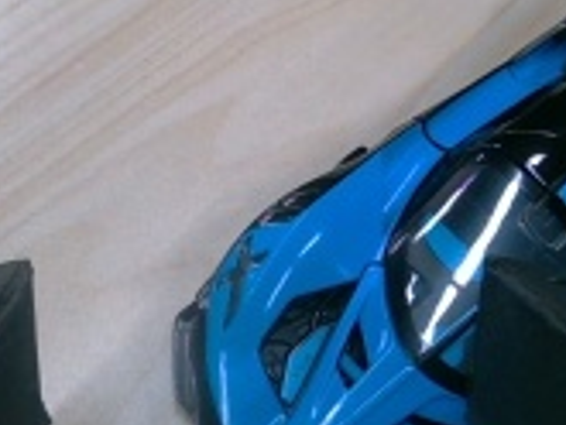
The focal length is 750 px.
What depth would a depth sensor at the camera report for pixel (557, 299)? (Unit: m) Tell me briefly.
That's 0.083 meters.
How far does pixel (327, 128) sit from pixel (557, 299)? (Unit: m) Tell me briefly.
About 0.083 meters.
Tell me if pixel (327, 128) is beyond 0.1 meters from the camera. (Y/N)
Y.
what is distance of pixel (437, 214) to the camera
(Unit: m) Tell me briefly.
It's 0.121 meters away.
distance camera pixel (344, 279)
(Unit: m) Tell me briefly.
About 0.116 meters.
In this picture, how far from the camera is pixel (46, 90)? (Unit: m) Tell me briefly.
Maybe 0.153 meters.
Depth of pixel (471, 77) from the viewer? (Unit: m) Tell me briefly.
0.174 meters.
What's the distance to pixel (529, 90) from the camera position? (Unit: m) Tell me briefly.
Pixel (529, 90) sits about 0.137 meters away.
